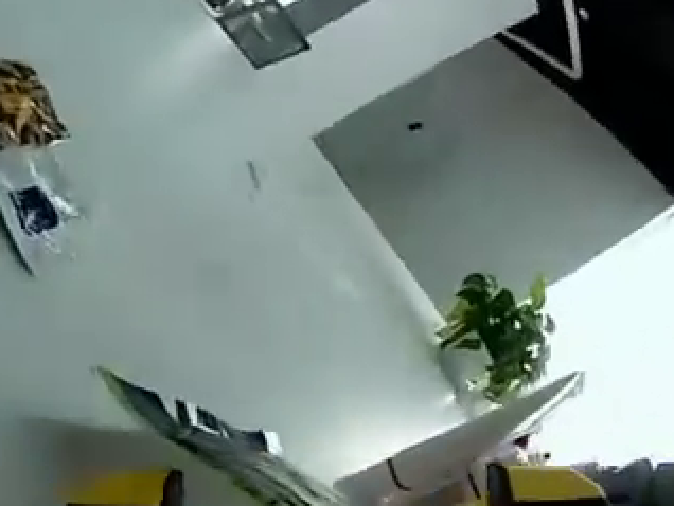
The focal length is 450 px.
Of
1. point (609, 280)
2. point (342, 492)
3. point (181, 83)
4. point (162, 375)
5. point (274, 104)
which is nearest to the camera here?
point (162, 375)

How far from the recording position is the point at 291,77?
9.073 ft

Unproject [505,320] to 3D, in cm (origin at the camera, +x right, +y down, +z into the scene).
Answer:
(44.7, 17.9, 111.9)

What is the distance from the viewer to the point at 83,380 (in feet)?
0.486

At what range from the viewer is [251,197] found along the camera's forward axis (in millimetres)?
458

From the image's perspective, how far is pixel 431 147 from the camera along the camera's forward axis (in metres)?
3.441

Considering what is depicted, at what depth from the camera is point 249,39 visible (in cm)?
202.2

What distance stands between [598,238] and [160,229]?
2943mm

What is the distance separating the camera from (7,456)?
0.324 ft

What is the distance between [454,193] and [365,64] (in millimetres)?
1122

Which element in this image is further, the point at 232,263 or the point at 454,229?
the point at 454,229

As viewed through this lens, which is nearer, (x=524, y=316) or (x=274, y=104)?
(x=274, y=104)

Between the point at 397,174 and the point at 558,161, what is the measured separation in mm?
1252

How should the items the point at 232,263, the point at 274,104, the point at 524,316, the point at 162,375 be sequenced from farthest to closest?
the point at 524,316
the point at 274,104
the point at 232,263
the point at 162,375

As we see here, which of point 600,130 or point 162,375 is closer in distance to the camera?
point 162,375

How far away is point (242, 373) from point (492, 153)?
3.290 meters

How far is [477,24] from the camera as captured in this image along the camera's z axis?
9.148 feet

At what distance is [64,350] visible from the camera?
14.7cm

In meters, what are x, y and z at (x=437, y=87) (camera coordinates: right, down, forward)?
(0.890, -1.471, 3.716)

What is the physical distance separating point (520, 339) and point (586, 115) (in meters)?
2.753

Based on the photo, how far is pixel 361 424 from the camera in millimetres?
388

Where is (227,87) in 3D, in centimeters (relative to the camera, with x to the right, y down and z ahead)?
(-16.5, -25.0, 63.1)

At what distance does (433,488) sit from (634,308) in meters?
2.687
